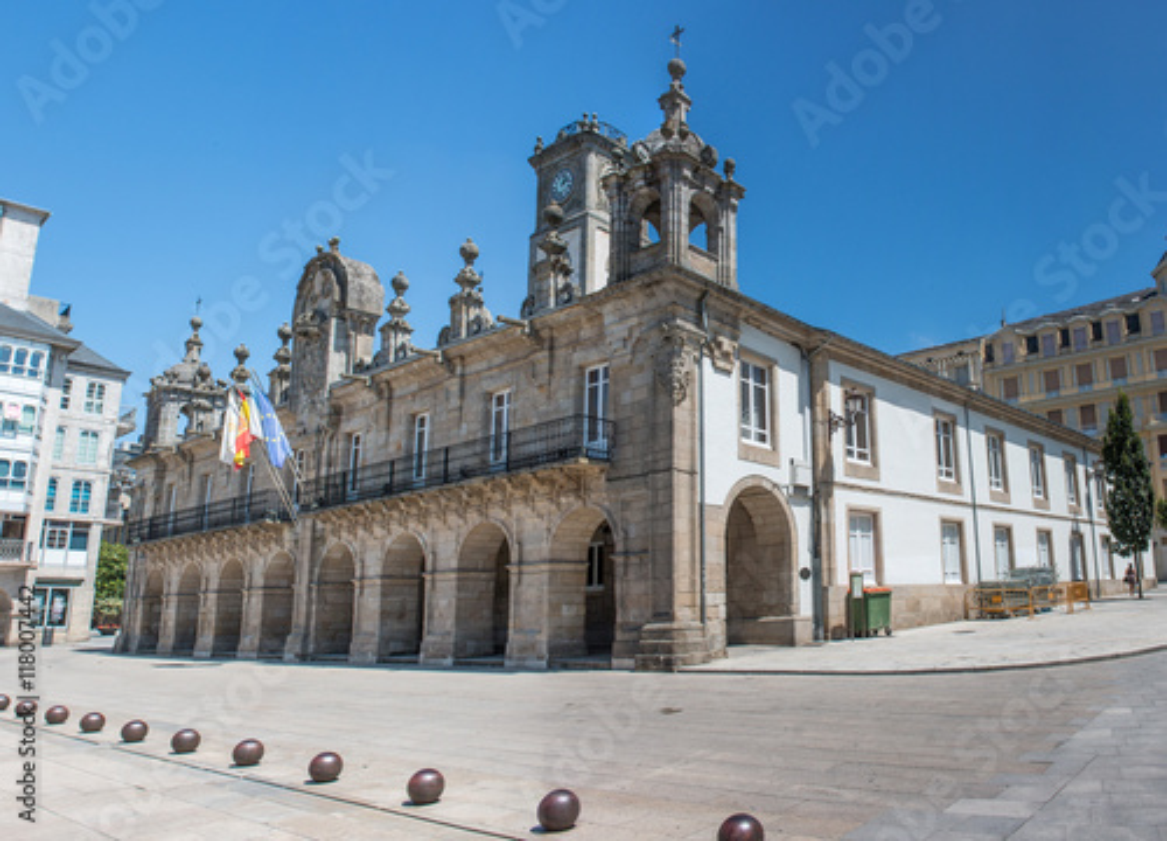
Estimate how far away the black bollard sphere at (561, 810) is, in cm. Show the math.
Opposite edges: (537, 810), (580, 810)
Real size ~ 28.4 cm
Size in the image = 580 - 537 = 43 px
Focal length ~ 870 px
Depth = focal length * real size / size in the image = 870 * 28.4 / 43 = 574.6 cm
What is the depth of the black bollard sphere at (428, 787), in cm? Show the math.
Opposite edges: (406, 787), (445, 787)
Real size ~ 28.6 cm
Size in the image = 445 - 406 = 39 px
Depth = focal length * real size / size in the image = 870 * 28.6 / 39 = 638.0 cm
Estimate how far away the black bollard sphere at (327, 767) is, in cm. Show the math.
Opposite edges: (307, 767), (343, 767)
Real size ~ 30.0 cm
Size in the image = 343 - 307 = 36 px
Depth = focal length * real size / size in the image = 870 * 30.0 / 36 = 725.0 cm
